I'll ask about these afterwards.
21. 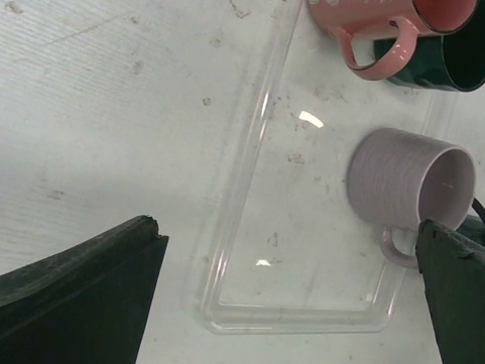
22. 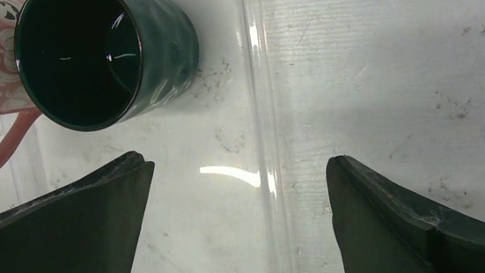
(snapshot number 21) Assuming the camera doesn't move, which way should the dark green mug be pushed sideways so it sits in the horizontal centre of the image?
left
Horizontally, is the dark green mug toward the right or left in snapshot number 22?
left
